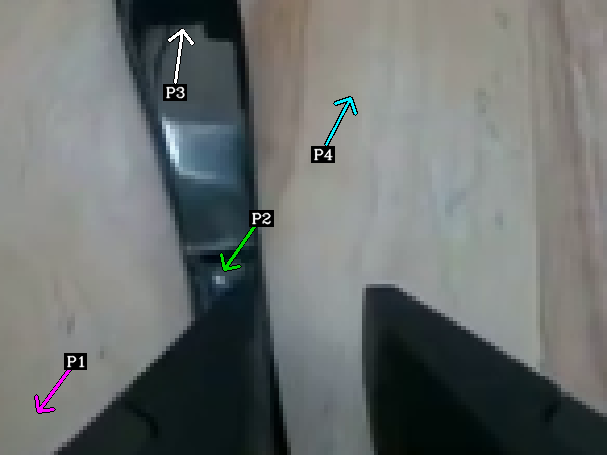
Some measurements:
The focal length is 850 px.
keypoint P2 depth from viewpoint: 11.2 centimeters
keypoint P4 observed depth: 13.3 centimeters
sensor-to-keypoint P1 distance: 10.6 centimeters
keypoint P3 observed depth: 12.4 centimeters
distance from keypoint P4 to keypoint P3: 2.8 centimeters
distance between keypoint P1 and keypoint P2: 3.0 centimeters
